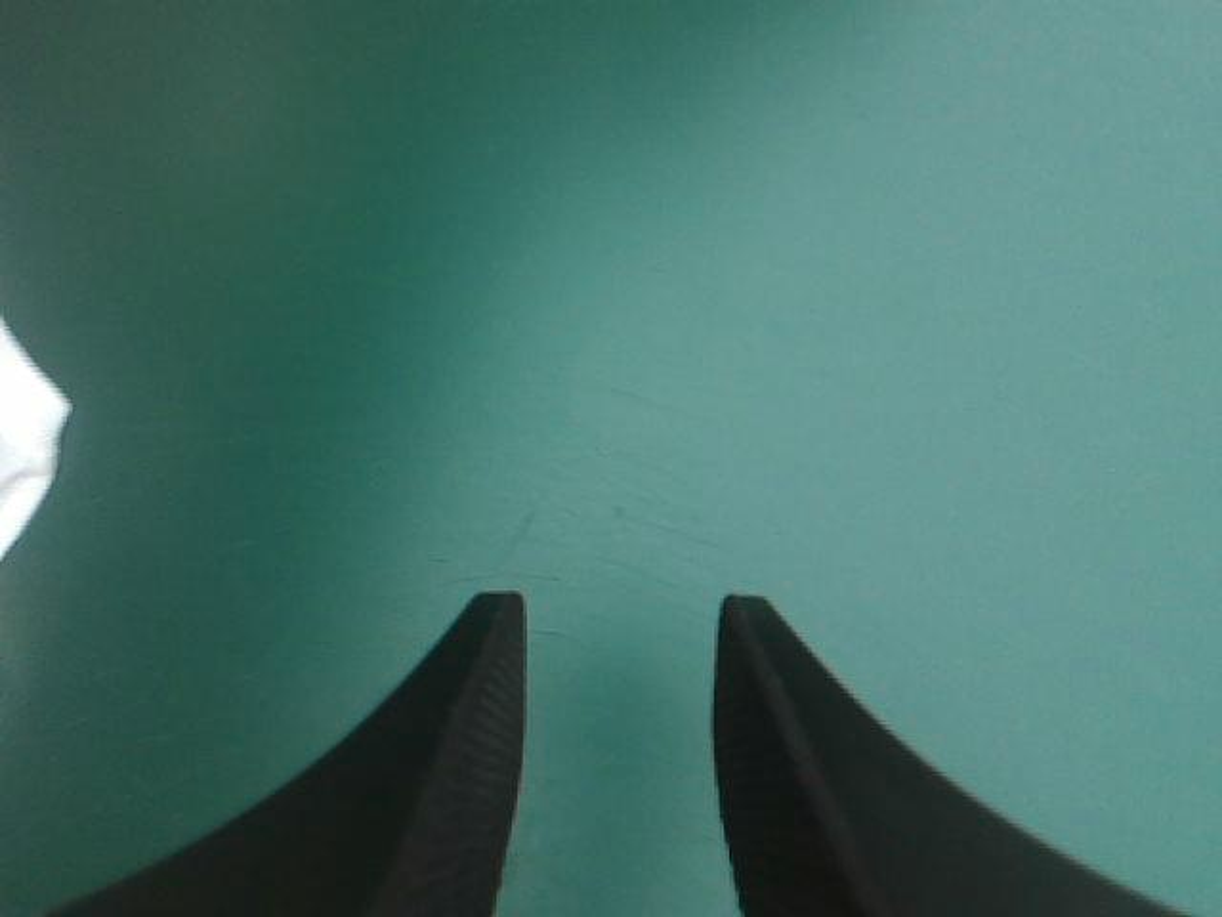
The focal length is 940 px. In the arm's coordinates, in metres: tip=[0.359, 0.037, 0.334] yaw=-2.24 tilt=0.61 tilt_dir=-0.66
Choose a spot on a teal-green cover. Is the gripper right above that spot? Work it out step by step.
Teal-green cover: pixel (764, 287)
Where the gripper would land: (609, 659)
Offset right in the picture ≈ 0.062 m
Offset up in the picture ≈ 0.155 m
Picture right, in the arm's axes = (cos(yaw), sin(yaw)) = (cos(-2.24), sin(-2.24)) = (-0.620, -0.784)
Picture up, in the arm's axes = (-sin(yaw), cos(yaw)) = (0.784, -0.620)
Move = offset right × picture right + offset up × picture up = 0.062 × (-0.620, -0.784) + 0.155 × (0.784, -0.620) = (0.083, -0.145) m
New position = tip + move = (0.359, 0.037) + (0.083, -0.145) = (0.442, -0.108) m
Distance to move = √(0.083² + (-0.145)²) = 0.167 m
Lined up (within 0.02 m)? 0.167 ≥ 0.02, so no
